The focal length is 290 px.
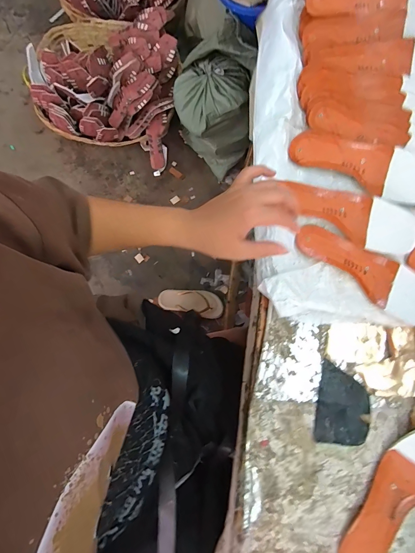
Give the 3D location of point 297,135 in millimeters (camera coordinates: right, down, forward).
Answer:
(155, -245, 506)

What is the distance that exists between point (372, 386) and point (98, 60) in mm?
1397

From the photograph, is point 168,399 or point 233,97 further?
point 233,97

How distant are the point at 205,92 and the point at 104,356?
1.018m

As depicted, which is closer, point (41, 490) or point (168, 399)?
point (41, 490)

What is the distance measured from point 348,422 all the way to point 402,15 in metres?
0.661

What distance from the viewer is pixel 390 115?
1.599 feet

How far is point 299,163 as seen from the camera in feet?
1.654

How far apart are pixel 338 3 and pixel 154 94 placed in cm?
80.5

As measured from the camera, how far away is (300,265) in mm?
470

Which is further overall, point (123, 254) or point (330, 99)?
point (123, 254)

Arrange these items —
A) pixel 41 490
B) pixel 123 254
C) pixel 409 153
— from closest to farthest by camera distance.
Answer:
pixel 41 490 < pixel 409 153 < pixel 123 254

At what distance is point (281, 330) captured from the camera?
1.500ft

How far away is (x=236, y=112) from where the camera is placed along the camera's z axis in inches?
39.01

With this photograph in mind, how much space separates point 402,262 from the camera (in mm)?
467

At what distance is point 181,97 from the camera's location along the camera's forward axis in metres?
1.035

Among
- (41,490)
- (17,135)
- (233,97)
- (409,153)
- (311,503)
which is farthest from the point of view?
(17,135)

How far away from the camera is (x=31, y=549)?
18.4 centimetres

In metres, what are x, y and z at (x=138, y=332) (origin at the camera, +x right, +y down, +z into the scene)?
(-0.111, 0.090, 0.470)

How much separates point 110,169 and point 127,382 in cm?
122.8

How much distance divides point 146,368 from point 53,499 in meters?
0.232

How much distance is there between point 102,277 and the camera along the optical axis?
1.215 metres

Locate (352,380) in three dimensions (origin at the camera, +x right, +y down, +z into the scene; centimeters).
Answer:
(21.9, 15.7, 44.9)
